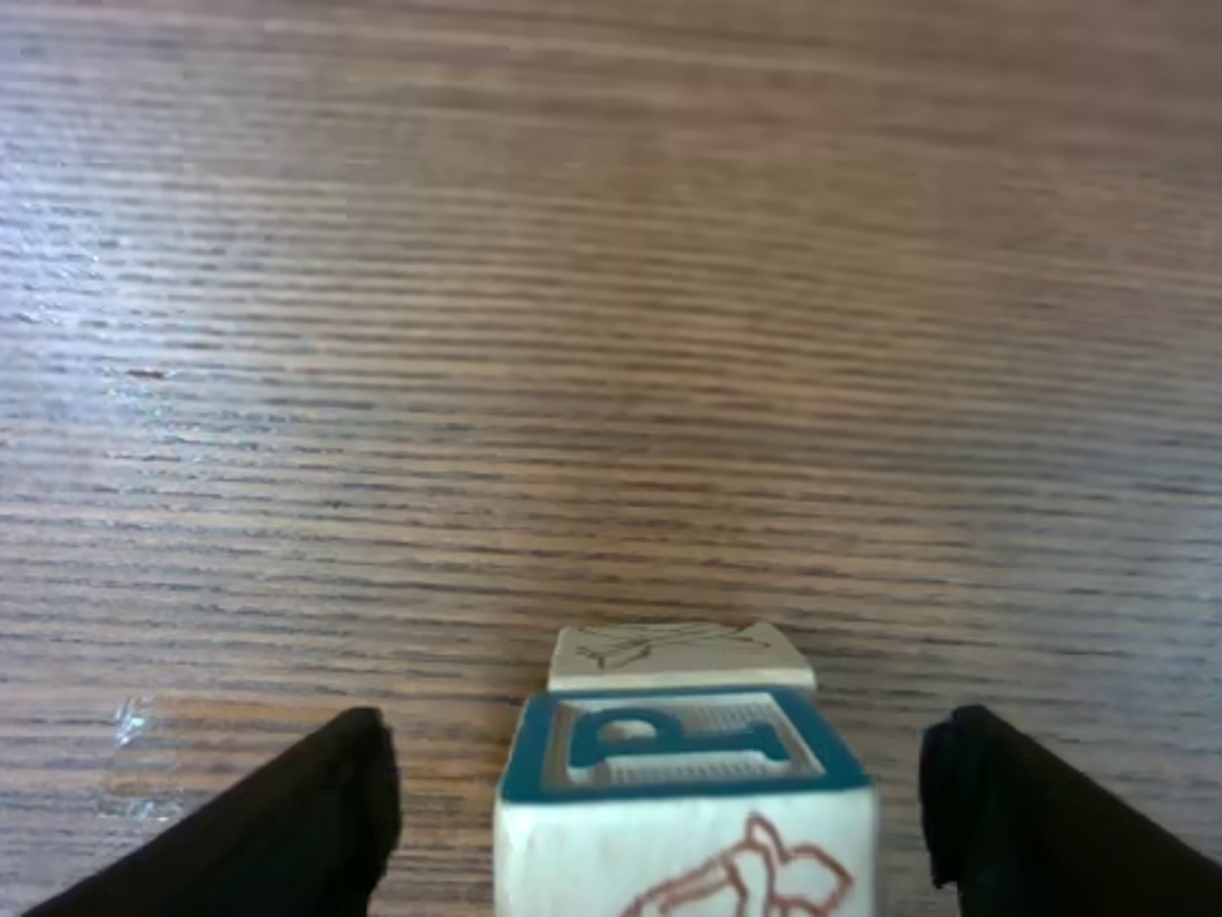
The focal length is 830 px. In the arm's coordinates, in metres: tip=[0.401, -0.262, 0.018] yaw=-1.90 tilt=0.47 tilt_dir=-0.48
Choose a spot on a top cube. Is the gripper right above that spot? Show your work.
Top cube: at (698, 653)
Where the gripper would land: (666, 752)
Offset right in the picture ≈ 0.004 m
Offset up in the picture ≈ 0.010 m
Picture right, in the arm's axes = (cos(yaw), sin(yaw)) = (cos(-1.90), sin(-1.90)) = (-0.323, -0.946)
Picture up, in the arm's axes = (-sin(yaw), cos(yaw)) = (0.946, -0.323)
Move = offset right × picture right + offset up × picture up = 0.004 × (-0.323, -0.946) + 0.010 × (0.946, -0.323) = (0.008, -0.007) m
Target = tip + move = (0.401, -0.262) + (0.008, -0.007) = (0.409, -0.269) m
Length of the move = √(0.008² + (-0.007)²) = 0.011 m
Lined up (within 0.02 m)? 0.011 < 0.02, so yes
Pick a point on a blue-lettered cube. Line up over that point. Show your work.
Blue-lettered cube: at (686, 798)
Where the gripper would land: (666, 752)
Offset right in the picture ≈ -0.001 m
Offset up in the picture ≈ 0.008 m, after correcting for the viewing angle (in raw pixels, the point is below the landing spot)
Picture right, in the arm's axes = (cos(yaw), sin(yaw)) = (cos(-1.90), sin(-1.90)) = (-0.323, -0.946)
Picture up, in the arm's axes = (-sin(yaw), cos(yaw)) = (0.946, -0.323)
Move = offset right × picture right + offset up × picture up = -0.001 × (-0.323, -0.946) + 0.008 × (0.946, -0.323) = (0.008, -0.002) m
Target = tip + move = (0.401, -0.262) + (0.008, -0.002) = (0.409, -0.264) m
Length of the move = √(0.008² + (-0.002)²) = 0.008 m
Lined up already (within 0.02 m)? 0.008 < 0.02, so yes
